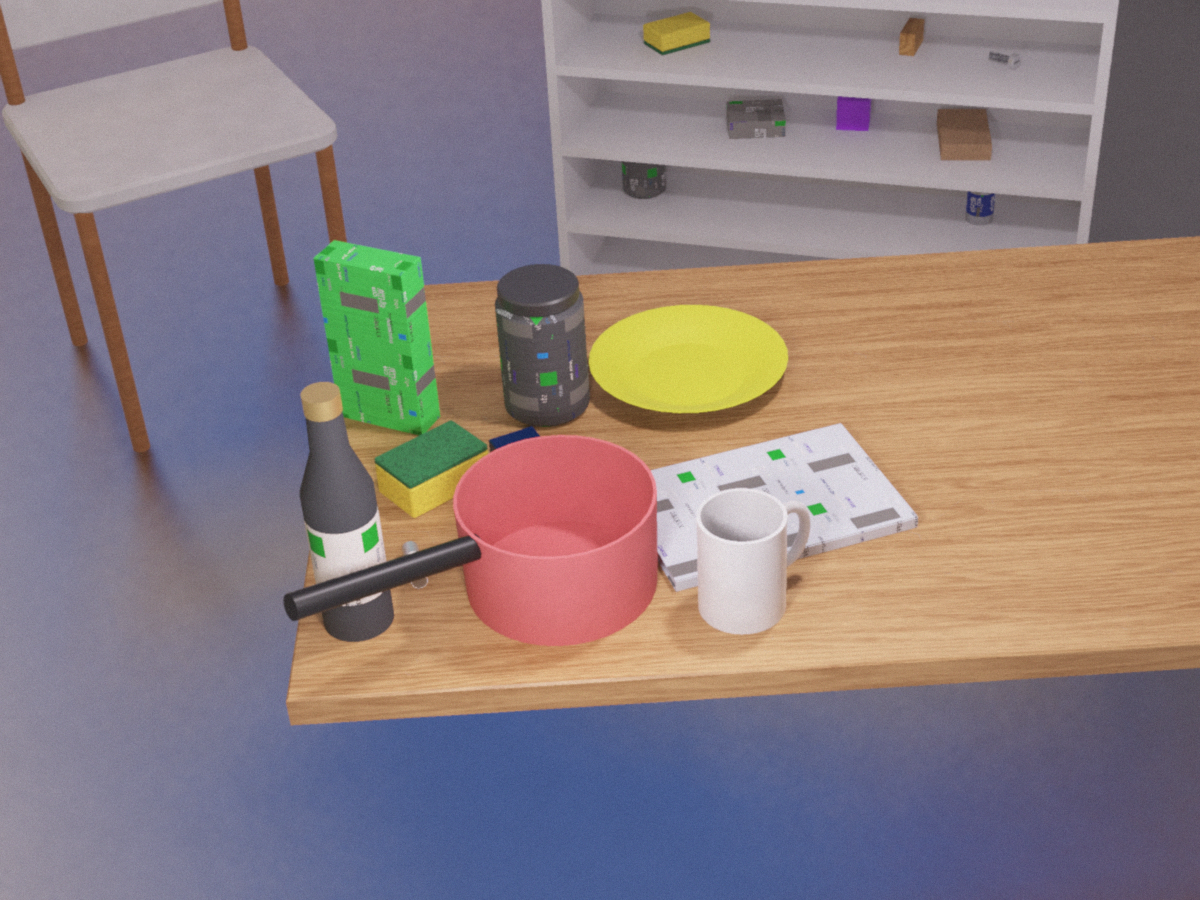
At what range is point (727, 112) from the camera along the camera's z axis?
271.1 centimetres

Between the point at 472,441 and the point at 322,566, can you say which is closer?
the point at 322,566

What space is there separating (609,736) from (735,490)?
871 millimetres

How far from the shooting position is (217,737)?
7.463ft

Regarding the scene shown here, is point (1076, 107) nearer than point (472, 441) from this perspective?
No

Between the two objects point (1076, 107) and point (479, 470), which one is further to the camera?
point (1076, 107)

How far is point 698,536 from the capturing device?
1416mm

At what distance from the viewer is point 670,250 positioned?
295.8 cm

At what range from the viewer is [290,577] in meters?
2.534

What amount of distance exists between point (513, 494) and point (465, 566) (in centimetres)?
10.6

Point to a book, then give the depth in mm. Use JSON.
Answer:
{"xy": [786, 473], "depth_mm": 1598}

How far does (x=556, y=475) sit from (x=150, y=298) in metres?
1.872

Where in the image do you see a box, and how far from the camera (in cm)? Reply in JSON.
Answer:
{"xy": [378, 336], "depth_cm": 164.5}

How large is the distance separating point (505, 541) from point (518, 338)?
0.205m

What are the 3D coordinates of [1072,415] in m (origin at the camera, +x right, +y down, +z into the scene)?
(0.452, -0.033, 1.670)

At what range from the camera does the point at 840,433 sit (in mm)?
1645

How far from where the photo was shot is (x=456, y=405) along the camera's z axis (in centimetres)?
173.6

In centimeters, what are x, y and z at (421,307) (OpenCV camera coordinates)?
(-16.8, -13.4, 163.8)

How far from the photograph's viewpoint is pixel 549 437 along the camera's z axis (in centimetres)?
151.8
